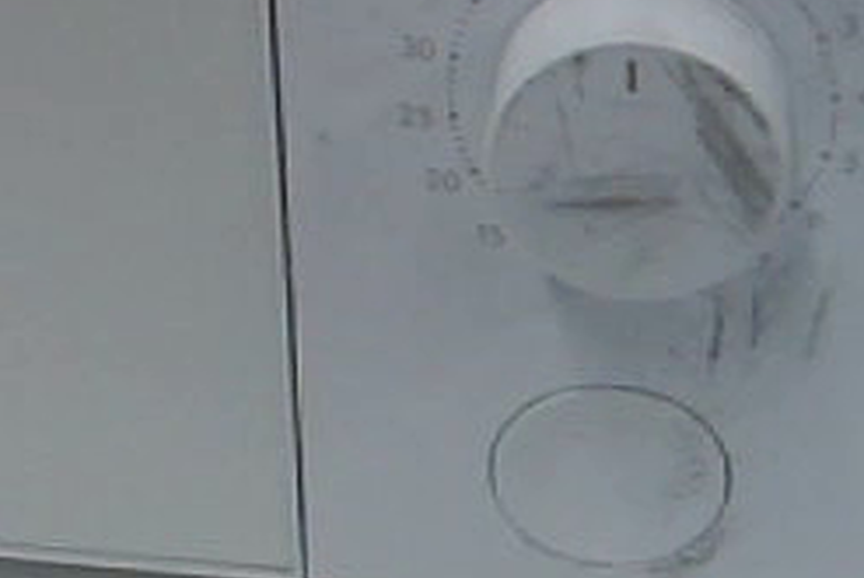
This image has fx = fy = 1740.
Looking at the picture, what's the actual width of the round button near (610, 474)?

3.5 cm

